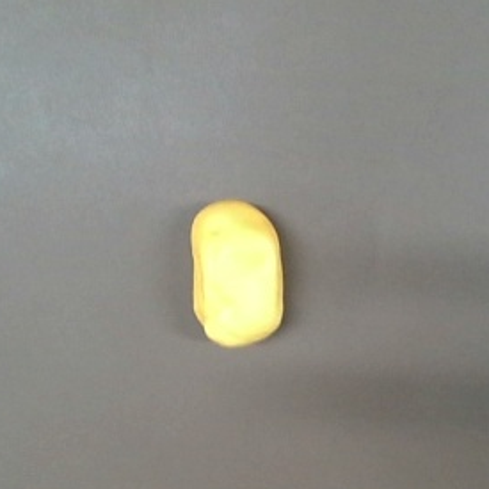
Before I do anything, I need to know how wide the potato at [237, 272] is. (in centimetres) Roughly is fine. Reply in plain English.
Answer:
The estimated width of the potato at [237, 272] is 5 centimetres.
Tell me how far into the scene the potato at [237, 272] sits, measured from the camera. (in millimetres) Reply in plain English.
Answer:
Along the camera's viewing axis, the potato at [237, 272] is 395 millimetres out.
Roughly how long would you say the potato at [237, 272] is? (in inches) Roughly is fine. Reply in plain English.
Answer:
The object referred to as the potato at [237, 272] is roughly 3 inches long.
